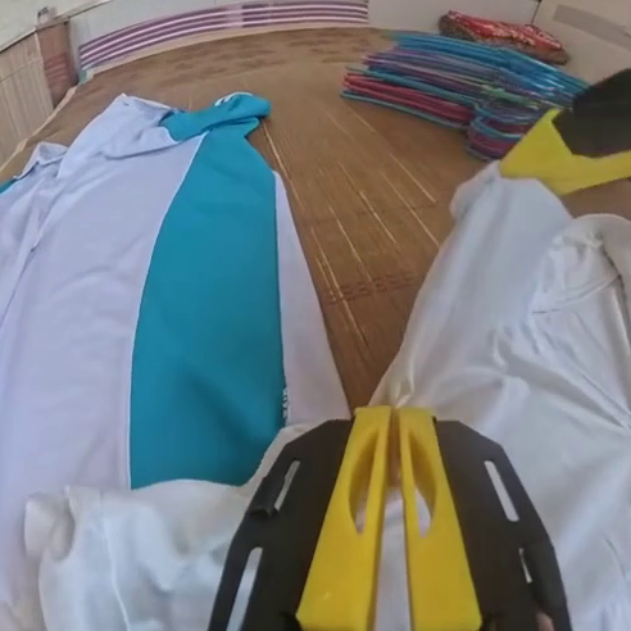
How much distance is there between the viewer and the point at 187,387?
21.5cm

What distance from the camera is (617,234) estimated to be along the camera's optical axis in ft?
0.89

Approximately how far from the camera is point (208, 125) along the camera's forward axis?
0.46 metres

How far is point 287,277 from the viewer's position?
270 mm

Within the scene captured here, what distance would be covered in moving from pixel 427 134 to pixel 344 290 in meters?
0.35

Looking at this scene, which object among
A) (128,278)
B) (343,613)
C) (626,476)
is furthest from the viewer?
(128,278)

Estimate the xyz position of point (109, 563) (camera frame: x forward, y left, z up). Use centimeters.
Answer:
(9.3, 7.4, -7.5)

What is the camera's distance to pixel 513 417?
0.18m

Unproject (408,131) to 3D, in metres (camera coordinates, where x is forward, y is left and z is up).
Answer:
(0.482, -0.117, 0.266)

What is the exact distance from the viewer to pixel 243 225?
1.048 ft

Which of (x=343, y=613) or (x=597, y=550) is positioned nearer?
(x=343, y=613)

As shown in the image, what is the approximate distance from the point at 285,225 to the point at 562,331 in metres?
0.24

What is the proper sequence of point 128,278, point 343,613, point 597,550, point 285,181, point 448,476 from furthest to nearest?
point 285,181
point 128,278
point 597,550
point 448,476
point 343,613

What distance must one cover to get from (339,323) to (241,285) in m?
0.08

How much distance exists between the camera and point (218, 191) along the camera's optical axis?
36.5 cm

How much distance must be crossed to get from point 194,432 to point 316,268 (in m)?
0.15

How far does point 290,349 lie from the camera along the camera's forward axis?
227mm

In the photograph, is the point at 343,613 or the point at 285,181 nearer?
the point at 343,613

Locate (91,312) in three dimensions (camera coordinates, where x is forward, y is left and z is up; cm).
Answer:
(27.1, 18.0, 1.1)

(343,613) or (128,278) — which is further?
(128,278)

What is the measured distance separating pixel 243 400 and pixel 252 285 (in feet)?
0.31

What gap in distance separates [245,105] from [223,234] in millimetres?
286

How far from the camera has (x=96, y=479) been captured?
7.06 inches
